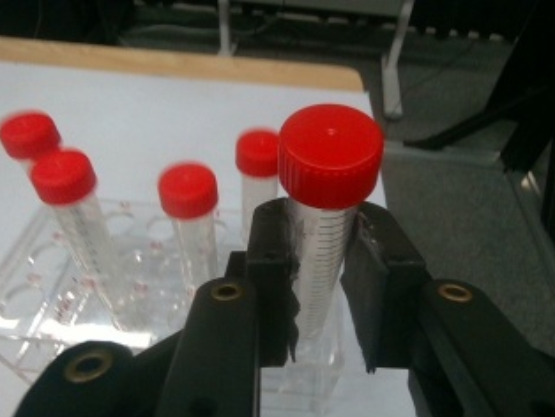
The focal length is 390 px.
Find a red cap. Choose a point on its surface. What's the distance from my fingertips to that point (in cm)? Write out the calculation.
Where the fingertips would meet: at (310, 234), depth ≈ 11.2 cm
Red cap: at (331, 136), depth ≈ 6.5 cm
Forward = object depth - fingertip depth = 6.5 - 11.2 = -4.7 cm
Right of the fingertips ≈ 0.0 cm
Down from the fingertips ≈ -1.9 cm
Distance = sqrt(forward^2 + right^2 + down^2) = sqrt((-4.7)^2 + 0.0^2 + (-1.9)^2) = 5.1 cm
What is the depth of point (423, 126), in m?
1.452
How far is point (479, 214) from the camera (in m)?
1.163
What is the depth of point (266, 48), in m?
1.818
